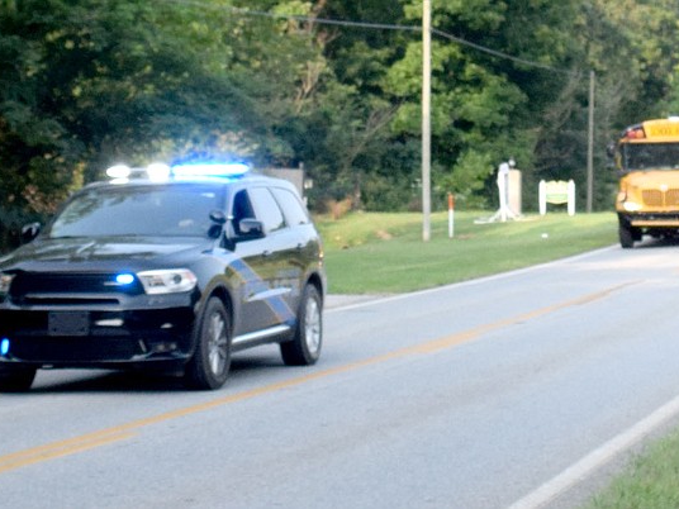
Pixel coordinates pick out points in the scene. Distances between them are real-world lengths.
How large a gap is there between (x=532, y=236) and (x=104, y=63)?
11.9m

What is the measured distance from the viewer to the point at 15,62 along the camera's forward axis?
38.7 m

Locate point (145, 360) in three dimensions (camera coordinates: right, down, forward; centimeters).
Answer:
(-148, 81, 1338)

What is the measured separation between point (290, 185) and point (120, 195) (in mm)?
2370

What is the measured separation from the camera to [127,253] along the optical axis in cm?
1370

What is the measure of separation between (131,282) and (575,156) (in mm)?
66701

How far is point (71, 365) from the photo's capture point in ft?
44.1

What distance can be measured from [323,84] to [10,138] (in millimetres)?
22254

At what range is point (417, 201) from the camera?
64.5m

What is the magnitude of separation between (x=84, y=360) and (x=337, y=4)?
5616 cm

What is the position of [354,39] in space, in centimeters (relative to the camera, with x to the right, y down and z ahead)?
(57, -845, 6900)

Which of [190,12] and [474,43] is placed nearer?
[190,12]

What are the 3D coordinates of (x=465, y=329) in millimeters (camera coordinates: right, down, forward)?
(1427, 853, 19824)

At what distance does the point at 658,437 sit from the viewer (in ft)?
36.6

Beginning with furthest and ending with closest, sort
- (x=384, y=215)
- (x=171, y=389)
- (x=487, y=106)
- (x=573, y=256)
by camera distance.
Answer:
(x=487, y=106) > (x=384, y=215) > (x=573, y=256) > (x=171, y=389)

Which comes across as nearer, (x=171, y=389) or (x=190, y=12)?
(x=171, y=389)

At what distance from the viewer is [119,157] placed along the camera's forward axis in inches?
1643

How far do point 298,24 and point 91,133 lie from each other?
79.2ft

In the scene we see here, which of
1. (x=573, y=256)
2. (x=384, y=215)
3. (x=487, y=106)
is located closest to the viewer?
(x=573, y=256)

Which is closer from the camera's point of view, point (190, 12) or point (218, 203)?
point (218, 203)

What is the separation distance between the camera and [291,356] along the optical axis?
16056 mm

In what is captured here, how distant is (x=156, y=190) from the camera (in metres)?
15.1

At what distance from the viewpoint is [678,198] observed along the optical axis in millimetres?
38262
